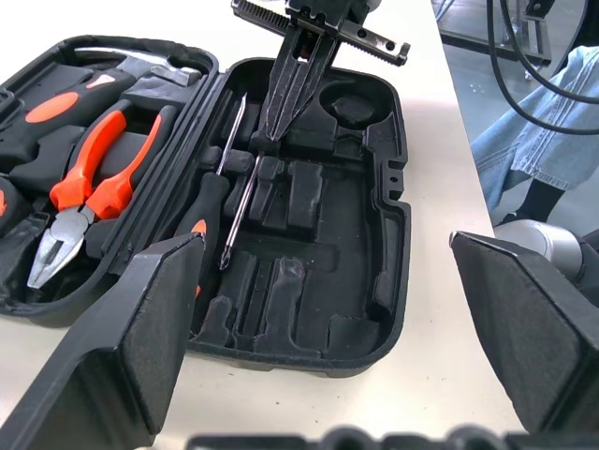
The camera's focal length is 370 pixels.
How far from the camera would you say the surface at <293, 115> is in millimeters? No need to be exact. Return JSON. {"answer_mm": 244}
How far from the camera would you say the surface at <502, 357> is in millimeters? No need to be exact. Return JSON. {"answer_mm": 78}
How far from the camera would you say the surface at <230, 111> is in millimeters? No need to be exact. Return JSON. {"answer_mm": 283}
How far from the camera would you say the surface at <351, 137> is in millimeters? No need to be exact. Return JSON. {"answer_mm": 274}
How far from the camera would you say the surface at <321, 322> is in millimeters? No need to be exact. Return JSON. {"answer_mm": 192}
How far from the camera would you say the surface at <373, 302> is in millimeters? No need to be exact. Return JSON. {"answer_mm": 186}
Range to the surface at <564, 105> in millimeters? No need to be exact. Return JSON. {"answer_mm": 765}
